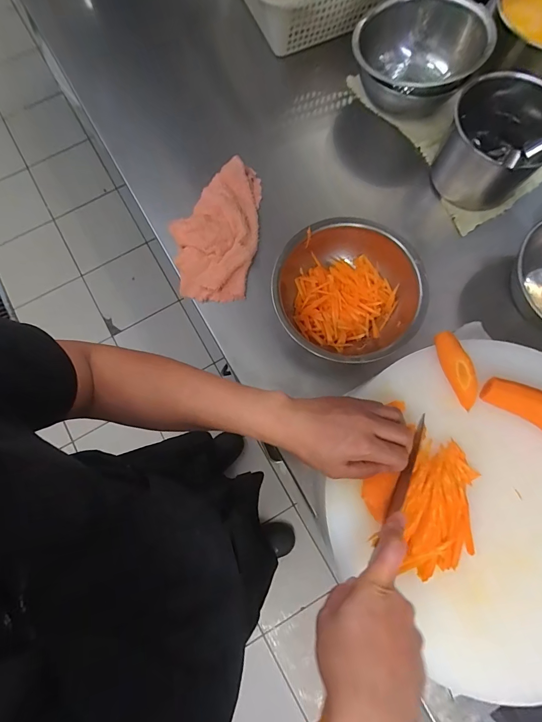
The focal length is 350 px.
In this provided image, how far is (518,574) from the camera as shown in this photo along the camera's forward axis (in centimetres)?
36.9

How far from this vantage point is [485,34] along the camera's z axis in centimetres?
54.1

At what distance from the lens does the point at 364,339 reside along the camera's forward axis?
523 millimetres

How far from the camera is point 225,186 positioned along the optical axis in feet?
1.84

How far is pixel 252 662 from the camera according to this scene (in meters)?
1.14

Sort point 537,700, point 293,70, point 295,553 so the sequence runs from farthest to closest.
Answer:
point 295,553
point 293,70
point 537,700

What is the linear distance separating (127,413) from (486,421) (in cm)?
39.6

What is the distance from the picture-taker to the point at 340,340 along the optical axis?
51.8 centimetres

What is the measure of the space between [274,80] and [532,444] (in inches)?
30.15

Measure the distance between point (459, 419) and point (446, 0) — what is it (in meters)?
0.63

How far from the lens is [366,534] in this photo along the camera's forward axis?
1.209 ft

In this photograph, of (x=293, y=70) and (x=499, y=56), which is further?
(x=293, y=70)

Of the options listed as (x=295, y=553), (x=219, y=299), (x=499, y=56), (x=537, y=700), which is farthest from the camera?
(x=295, y=553)

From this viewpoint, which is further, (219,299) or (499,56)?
(499,56)

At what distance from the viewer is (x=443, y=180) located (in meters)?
0.60

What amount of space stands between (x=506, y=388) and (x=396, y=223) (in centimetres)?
43.0

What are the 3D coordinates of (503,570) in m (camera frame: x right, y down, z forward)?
(0.245, 0.221, 0.374)

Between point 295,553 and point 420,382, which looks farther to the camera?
point 295,553

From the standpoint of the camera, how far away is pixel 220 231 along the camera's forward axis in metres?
0.55

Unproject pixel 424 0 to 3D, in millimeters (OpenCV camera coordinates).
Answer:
(242, -567, 570)

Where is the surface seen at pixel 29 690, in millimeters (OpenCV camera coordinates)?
(-104, 141, 148)

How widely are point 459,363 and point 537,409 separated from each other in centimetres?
8.9

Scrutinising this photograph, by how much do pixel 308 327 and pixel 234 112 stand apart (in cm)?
66.3
